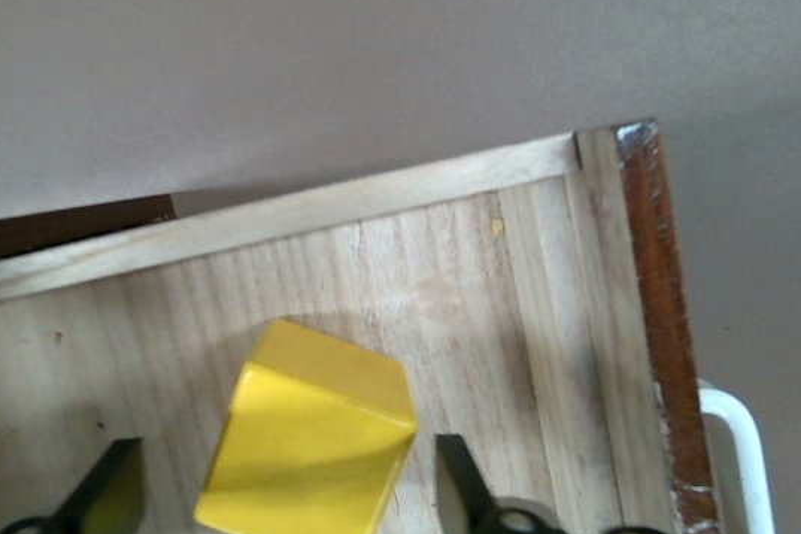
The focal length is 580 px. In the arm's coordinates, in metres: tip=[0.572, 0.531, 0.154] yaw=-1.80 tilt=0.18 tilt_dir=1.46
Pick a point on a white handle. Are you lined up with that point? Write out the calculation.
White handle: pixel (749, 482)
Where the gripper would land: (289, 453)
Gap right in the picture ≈ 0.132 m
Gap up in the picture ≈ -0.011 m
Picture right, in the arm's axes = (cos(yaw), sin(yaw)) = (cos(-1.80), sin(-1.80)) = (-0.227, -0.974)
Picture up, in the arm's axes = (-sin(yaw), cos(yaw)) = (0.974, -0.227)
Move = gap right · picture right + gap up · picture up = 0.132 · (-0.227, -0.974) + (-0.011) · (0.974, -0.227) = (-0.041, -0.126) m
Goal = tip + move = (0.572, 0.531) + (-0.041, -0.126) = (0.531, 0.405) m
Distance to move = √((-0.041)² + (-0.126)²) = 0.133 m
Lined up (within 0.02 m)? 0.133 ≥ 0.02, so no
